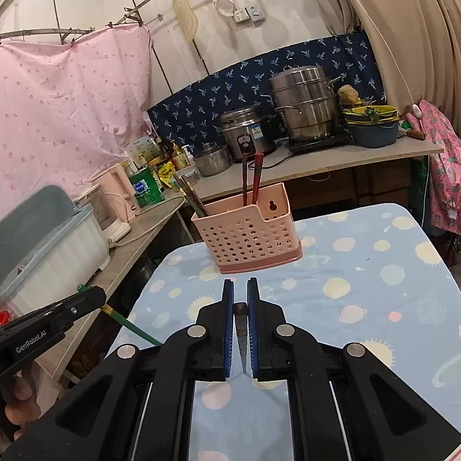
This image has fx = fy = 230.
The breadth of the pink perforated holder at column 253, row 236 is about 7in.
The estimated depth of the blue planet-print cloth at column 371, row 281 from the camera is 13in.
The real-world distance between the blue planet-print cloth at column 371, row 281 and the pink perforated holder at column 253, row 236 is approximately 9in.
